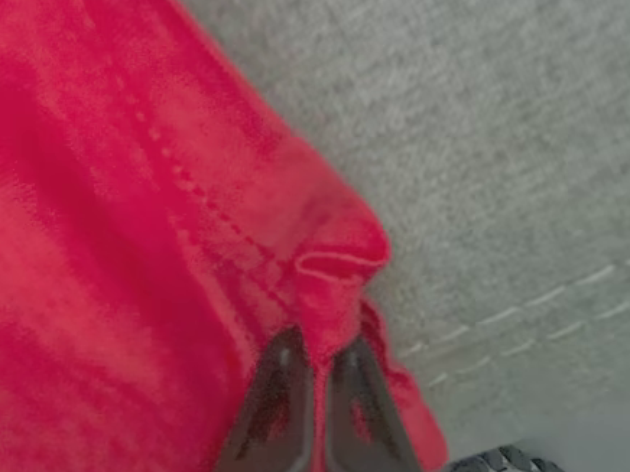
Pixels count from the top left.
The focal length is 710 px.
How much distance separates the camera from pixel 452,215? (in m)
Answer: roughly 0.099 m
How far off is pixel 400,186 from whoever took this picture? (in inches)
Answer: roughly 3.9 in
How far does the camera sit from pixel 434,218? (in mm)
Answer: roughly 100 mm
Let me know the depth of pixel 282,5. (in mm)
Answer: roughly 91 mm
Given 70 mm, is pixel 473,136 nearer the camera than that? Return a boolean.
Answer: false
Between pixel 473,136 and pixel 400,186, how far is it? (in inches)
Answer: roughly 0.5 in
